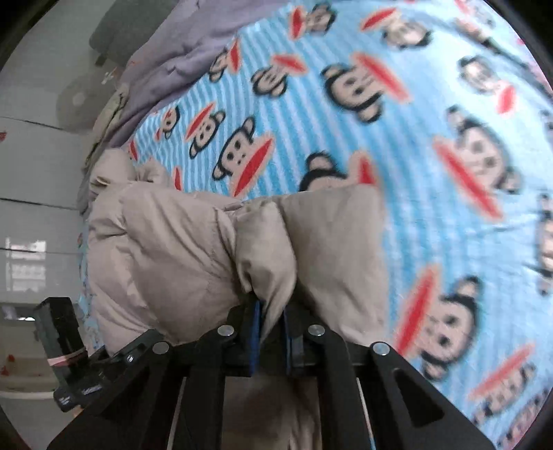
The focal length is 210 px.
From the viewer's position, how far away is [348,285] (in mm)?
105

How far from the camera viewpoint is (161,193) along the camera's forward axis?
14.7cm

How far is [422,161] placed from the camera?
0.112 metres

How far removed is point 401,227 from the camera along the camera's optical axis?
12.0 cm

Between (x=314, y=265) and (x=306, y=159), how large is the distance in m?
0.090

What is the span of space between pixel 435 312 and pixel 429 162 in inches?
3.98

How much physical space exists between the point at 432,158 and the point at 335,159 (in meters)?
0.074

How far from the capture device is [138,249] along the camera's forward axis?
145mm

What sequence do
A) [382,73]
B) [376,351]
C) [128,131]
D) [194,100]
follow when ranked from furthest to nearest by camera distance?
[128,131] > [194,100] > [382,73] > [376,351]

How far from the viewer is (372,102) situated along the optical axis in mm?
130

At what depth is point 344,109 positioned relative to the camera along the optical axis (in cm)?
14.3

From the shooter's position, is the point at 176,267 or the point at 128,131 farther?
the point at 128,131

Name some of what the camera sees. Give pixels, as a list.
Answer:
- purple sheet [180,52]
- white cabinet [31,208]

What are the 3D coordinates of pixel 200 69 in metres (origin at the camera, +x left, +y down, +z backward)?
(0.129, -0.303, -0.282)

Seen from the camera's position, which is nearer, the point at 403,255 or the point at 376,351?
the point at 376,351

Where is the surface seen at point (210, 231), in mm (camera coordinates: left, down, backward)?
(39, -3, -131)

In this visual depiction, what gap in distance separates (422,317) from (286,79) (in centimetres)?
24.4

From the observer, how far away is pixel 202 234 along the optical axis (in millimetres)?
134
